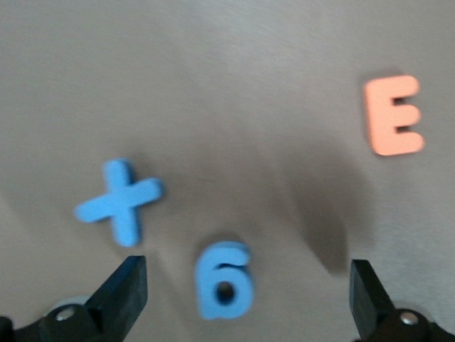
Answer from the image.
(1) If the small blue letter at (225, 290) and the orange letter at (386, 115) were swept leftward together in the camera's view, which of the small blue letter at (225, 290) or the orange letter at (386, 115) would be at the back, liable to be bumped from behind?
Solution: the orange letter
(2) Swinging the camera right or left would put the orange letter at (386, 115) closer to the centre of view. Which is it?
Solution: right
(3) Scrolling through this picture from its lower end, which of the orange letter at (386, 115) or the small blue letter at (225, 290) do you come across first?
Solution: the small blue letter
